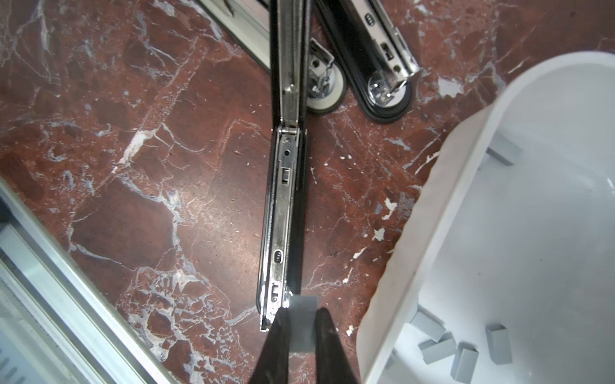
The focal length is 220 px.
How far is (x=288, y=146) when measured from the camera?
158mm

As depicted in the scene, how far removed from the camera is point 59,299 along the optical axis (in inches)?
7.89

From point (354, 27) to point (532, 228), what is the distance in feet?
0.662

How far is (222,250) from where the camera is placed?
0.624 feet

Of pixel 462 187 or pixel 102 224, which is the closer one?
pixel 462 187

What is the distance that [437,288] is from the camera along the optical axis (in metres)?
0.179

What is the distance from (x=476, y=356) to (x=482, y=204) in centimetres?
11.4

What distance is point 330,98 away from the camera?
0.172m

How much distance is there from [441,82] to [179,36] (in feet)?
0.727

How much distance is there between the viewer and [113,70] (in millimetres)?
191

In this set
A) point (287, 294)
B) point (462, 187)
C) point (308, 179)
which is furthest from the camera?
point (308, 179)

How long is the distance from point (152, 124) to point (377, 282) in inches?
9.18

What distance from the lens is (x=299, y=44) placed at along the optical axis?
12.1cm

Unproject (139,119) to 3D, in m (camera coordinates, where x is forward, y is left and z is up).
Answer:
(0.191, 0.140, 0.061)

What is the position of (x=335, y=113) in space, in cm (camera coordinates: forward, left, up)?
(18.0, -3.0, 6.2)

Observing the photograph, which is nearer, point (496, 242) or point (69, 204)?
point (496, 242)

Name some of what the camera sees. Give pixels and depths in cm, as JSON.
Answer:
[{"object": "stapler", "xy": [281, 216], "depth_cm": 15.8}]

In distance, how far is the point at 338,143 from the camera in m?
0.181
